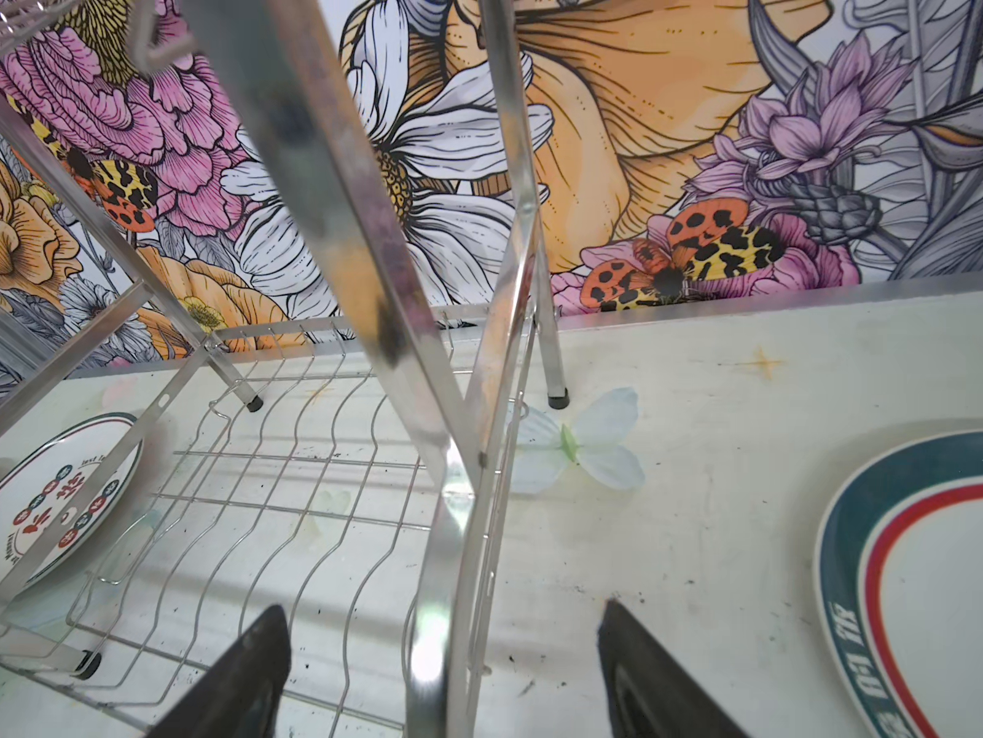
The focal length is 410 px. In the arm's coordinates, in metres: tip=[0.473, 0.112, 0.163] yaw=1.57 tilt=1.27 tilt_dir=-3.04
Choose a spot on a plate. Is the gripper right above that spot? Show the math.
Plate: at (931, 542)
Spot straight below the gripper: (455, 632)
Offset right in the image ≈ 0.196 m
Offset up in the image ≈ 0.061 m
Image right, in the arm's axes = (cos(yaw), sin(yaw)) = (cos(1.57), sin(1.57)) = (0.001, 1.000)
Image up, in the arm's axes = (-sin(yaw), cos(yaw)) = (-1.000, 0.001)
Move = offset right * image right + offset up * image up = 0.196 * (0.001, 1.000) + 0.061 * (-1.000, 0.001) = (-0.061, 0.196) m
Goal = tip + move = (0.473, 0.112) + (-0.061, 0.196) = (0.412, 0.308) m
Distance to move = sqrt((-0.061)^2 + 0.196^2) = 0.205 m
Lined up (within 0.02 m)? 0.205 >= 0.02, so no
